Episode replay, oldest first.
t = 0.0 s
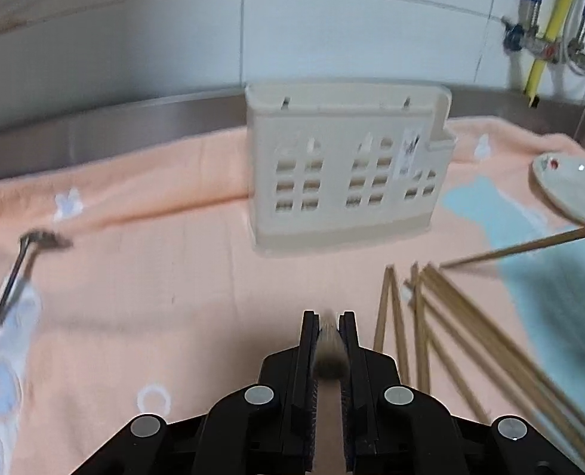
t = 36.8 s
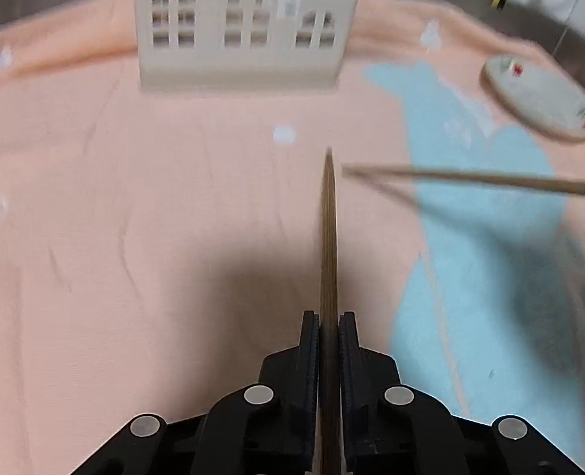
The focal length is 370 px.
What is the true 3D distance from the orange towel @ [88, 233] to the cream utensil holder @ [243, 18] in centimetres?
roughly 20.0 cm
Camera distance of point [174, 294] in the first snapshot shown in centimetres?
roughly 29.9 cm
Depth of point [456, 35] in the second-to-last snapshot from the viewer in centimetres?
roughly 39.6 cm
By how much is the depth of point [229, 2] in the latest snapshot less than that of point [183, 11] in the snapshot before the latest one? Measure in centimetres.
6.3 cm
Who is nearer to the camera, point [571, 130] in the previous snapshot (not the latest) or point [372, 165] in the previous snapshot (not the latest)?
point [372, 165] in the previous snapshot (not the latest)
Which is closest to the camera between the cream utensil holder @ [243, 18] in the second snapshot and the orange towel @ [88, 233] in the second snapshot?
the orange towel
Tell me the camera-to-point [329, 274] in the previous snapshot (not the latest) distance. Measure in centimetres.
roughly 32.7 cm
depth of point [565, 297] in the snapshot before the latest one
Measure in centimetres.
roughly 30.2 cm
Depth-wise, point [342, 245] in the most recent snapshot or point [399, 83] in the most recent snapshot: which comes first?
point [342, 245] in the most recent snapshot
